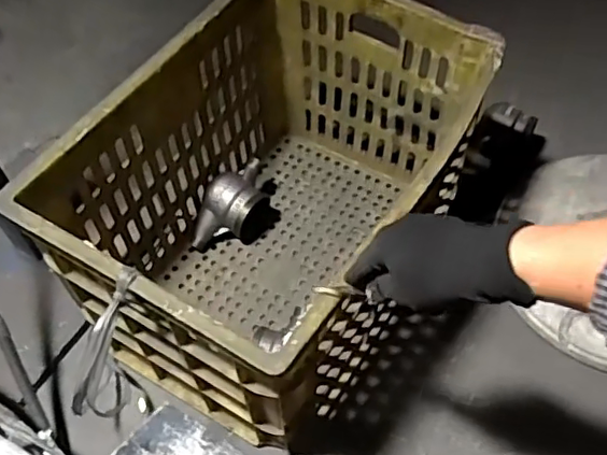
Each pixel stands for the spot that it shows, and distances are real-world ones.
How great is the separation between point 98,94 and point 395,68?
0.599 metres

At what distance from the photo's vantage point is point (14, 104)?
1166mm

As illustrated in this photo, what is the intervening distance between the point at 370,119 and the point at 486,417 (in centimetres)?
48.2

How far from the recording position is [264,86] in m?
1.028

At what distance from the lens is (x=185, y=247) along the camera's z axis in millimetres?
960

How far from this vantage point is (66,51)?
1.256m

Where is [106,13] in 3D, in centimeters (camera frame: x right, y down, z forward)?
(-44.0, -47.3, 146.9)

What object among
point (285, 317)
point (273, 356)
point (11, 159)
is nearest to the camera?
point (273, 356)

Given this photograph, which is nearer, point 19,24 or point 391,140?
point 391,140

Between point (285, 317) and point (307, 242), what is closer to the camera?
point (285, 317)

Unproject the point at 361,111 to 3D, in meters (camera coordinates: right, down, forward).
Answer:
(0.090, -0.178, 0.998)

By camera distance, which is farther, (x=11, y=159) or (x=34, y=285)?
(x=11, y=159)

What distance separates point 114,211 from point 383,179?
0.449 m

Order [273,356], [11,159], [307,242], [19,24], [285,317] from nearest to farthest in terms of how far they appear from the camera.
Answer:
[273,356]
[285,317]
[307,242]
[11,159]
[19,24]

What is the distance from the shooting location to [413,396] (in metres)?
0.827

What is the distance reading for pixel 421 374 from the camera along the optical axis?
0.867 metres

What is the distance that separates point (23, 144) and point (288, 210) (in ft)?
1.634

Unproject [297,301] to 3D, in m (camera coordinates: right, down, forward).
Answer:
(-0.008, 0.110, 0.915)

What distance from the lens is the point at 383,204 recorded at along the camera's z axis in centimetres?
101.6

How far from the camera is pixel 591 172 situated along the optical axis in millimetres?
995

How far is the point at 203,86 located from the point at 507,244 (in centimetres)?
56.9

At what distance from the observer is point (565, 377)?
82.7 centimetres

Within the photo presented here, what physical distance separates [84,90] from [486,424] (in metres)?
0.921
